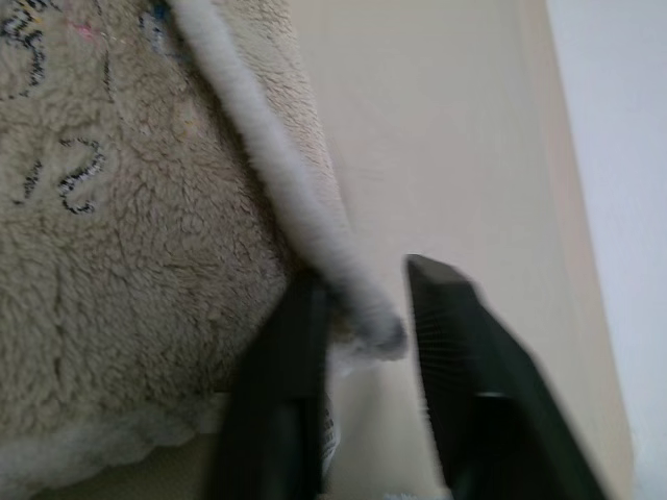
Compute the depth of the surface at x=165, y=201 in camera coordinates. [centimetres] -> 7.9
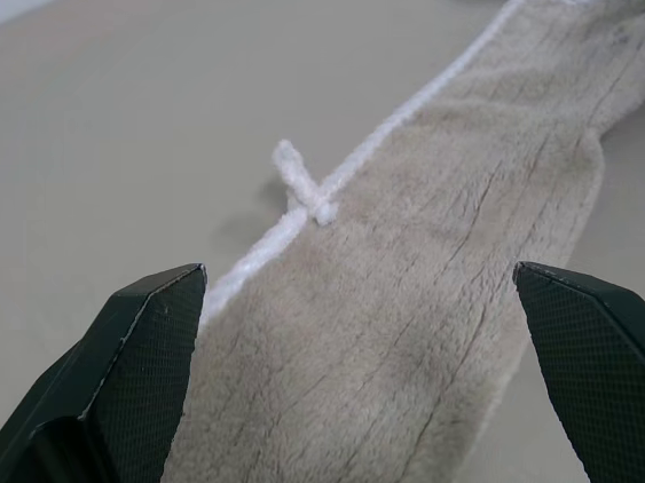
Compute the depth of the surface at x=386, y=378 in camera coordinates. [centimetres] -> 14.2
